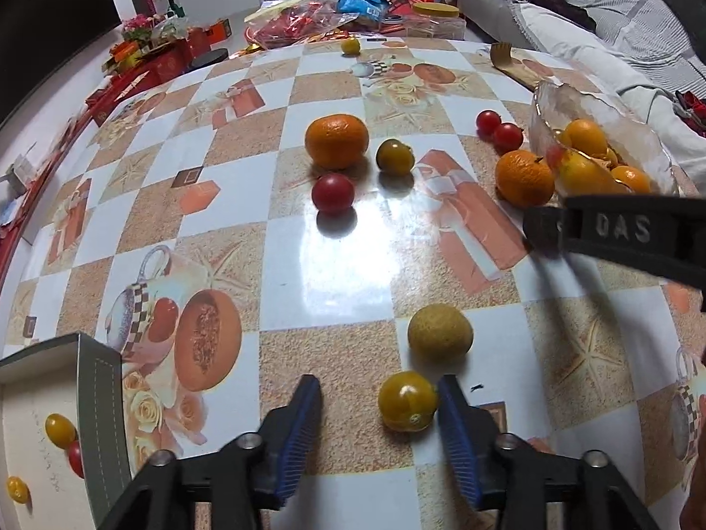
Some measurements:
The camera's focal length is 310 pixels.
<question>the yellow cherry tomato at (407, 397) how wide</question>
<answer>Approximately 2.2 centimeters.</answer>
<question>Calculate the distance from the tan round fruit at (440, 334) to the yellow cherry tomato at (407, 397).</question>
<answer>Straight line: 2.7 centimeters.</answer>
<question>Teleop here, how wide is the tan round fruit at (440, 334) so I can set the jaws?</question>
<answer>Looks like 2.6 centimeters.</answer>
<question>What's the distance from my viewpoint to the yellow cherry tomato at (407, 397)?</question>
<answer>10.7 centimeters from the camera.</answer>
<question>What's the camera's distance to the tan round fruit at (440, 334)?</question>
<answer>Looks like 11.6 centimeters.</answer>
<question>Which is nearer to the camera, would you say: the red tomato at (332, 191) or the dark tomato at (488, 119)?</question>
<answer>Pretty sure it's the red tomato.</answer>
